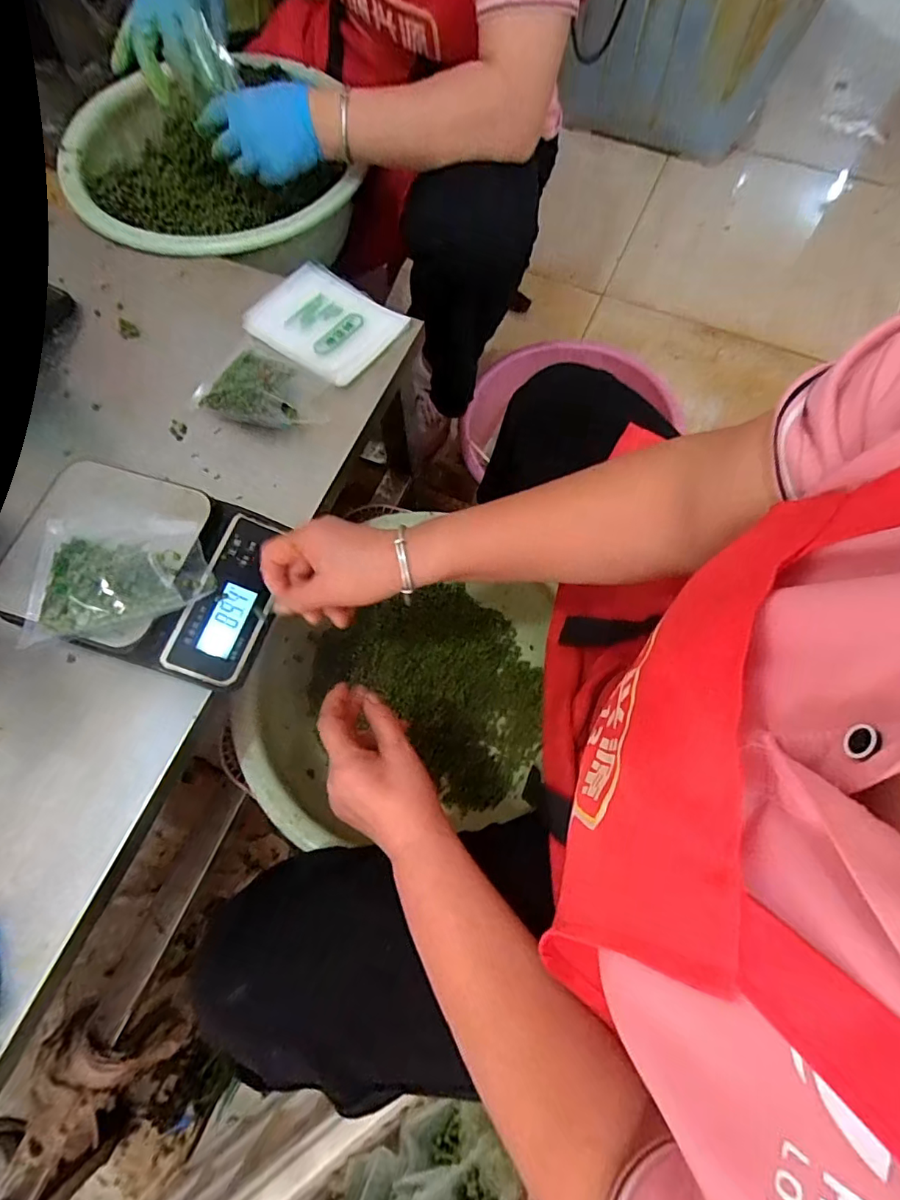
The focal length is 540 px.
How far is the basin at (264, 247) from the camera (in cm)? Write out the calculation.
Opposite edges: (56, 168), (364, 170)
Physical size ≈ 40.8 cm
Size in pixels = √((364 - 56)² + (170 - 168)²) = 308 px
Distance from the camera = focal length × physical size / size in pixels = 540 × 40.8 / 308 = 71.5 cm
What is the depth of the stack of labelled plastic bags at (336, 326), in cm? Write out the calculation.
Opposite edges: (268, 292), (379, 356)
Physical size ≈ 13.6 cm
Size in pixels = √((379 - 268)² + (356 - 292)²) = 128 px
Distance from the camera = focal length × physical size / size in pixels = 540 × 13.6 / 128 = 57.4 cm
